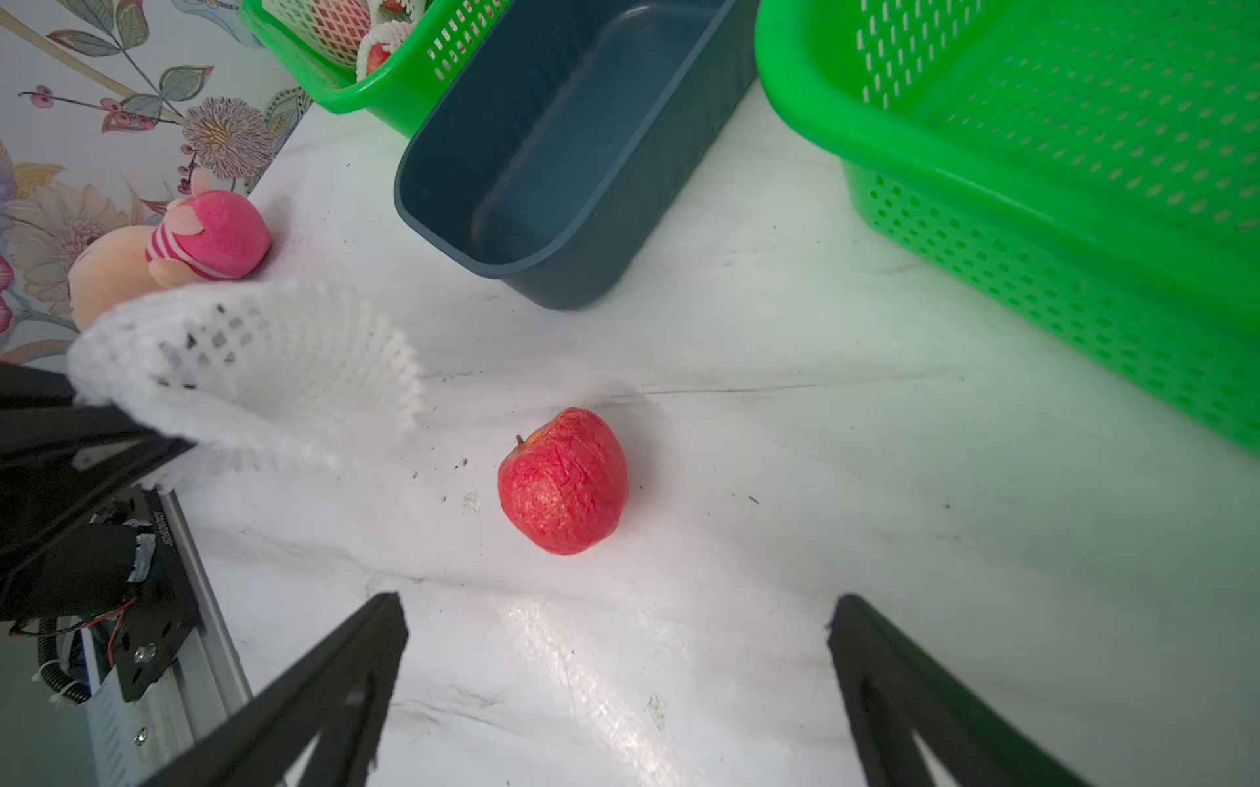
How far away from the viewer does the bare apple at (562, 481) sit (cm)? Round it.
That's 18 cm.
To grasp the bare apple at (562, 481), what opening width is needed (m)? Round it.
About 0.06 m, judging by the image.
